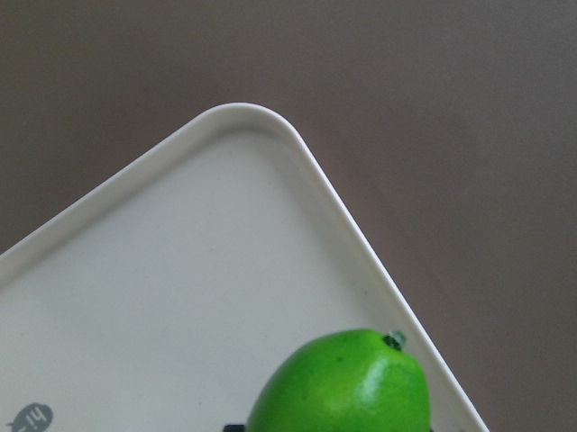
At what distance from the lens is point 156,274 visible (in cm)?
20.6

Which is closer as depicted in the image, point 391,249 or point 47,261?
point 391,249

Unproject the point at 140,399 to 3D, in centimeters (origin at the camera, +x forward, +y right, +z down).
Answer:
(20.9, -7.5, 9.3)

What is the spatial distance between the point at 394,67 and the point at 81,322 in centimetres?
19.8

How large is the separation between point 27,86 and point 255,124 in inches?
4.98

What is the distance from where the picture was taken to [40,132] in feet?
0.711

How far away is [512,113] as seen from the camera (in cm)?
18.3

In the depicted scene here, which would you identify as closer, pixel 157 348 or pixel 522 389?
pixel 522 389

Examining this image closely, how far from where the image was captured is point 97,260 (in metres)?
0.211

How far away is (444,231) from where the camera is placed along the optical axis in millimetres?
188

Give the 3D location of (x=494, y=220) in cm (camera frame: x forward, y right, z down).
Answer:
(18.5, 9.1, 0.3)

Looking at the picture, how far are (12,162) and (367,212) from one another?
18.6 cm

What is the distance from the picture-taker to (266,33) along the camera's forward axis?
19.9 centimetres

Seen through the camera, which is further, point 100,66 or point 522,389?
point 100,66

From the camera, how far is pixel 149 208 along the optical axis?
8.13 inches

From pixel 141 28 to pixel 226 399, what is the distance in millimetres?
188

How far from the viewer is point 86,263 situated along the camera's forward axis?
0.695ft

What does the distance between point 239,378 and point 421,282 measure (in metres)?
0.098

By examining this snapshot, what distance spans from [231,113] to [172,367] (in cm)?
12.7

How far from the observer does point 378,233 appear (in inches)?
7.56

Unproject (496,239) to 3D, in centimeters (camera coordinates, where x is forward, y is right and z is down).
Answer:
(18.5, 9.2, 1.1)
